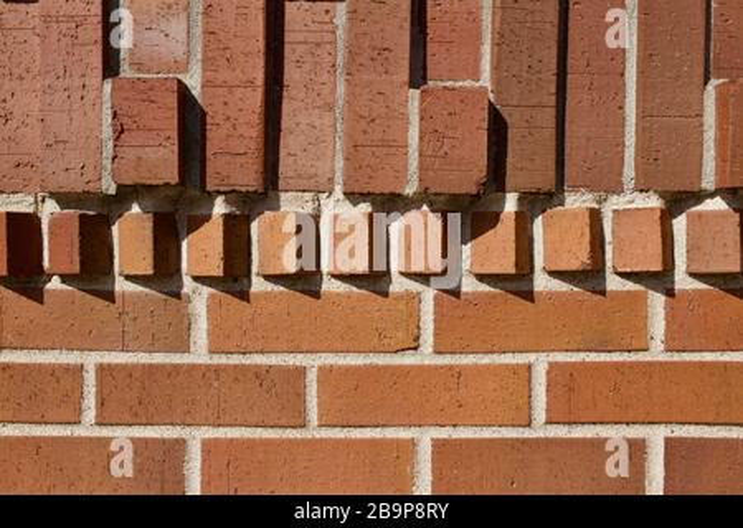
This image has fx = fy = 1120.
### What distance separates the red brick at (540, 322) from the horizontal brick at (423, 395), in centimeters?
13 centimeters.

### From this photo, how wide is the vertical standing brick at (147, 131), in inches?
2 inches.

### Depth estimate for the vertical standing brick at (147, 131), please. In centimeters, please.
100 centimeters.

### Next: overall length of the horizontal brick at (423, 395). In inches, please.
8 inches.

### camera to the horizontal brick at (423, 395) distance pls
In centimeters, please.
103 centimeters.

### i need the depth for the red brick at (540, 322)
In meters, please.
1.02 meters.

